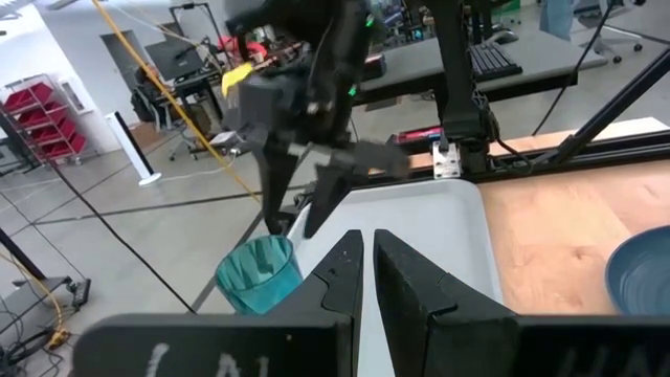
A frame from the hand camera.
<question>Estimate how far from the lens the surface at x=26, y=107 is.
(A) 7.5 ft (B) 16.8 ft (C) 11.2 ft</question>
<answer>(B) 16.8 ft</answer>
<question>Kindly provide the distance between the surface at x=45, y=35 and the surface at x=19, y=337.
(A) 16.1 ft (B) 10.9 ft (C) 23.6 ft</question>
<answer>(A) 16.1 ft</answer>
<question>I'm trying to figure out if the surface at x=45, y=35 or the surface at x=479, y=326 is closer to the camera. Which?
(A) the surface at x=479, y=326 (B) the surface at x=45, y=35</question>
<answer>(A) the surface at x=479, y=326</answer>
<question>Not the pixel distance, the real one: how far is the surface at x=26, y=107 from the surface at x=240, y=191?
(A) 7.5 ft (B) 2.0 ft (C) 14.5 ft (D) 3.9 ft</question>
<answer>(C) 14.5 ft</answer>
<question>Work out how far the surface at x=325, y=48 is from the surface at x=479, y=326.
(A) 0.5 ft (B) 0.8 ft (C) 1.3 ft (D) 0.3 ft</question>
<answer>(B) 0.8 ft</answer>
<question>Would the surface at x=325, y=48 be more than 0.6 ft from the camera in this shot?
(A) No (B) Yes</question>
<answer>(B) Yes</answer>
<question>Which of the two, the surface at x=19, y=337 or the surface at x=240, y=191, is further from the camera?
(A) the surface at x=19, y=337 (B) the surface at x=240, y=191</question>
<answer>(B) the surface at x=240, y=191</answer>
